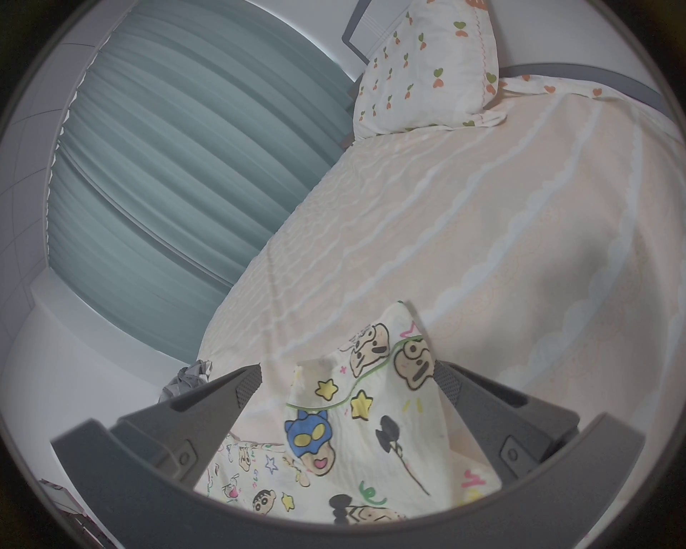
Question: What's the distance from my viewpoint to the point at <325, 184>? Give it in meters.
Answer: The point at <325, 184> sits about 0.687 meters away.

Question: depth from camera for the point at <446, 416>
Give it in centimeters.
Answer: Approximately 8.8 centimeters.

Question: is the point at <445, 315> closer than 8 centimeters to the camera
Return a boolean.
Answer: false

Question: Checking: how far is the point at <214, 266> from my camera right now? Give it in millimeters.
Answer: 1269 millimeters from the camera.

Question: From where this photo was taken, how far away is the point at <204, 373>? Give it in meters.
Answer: Around 0.547 meters.

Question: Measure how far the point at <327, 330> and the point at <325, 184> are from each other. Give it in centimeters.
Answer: approx 63.6 centimeters

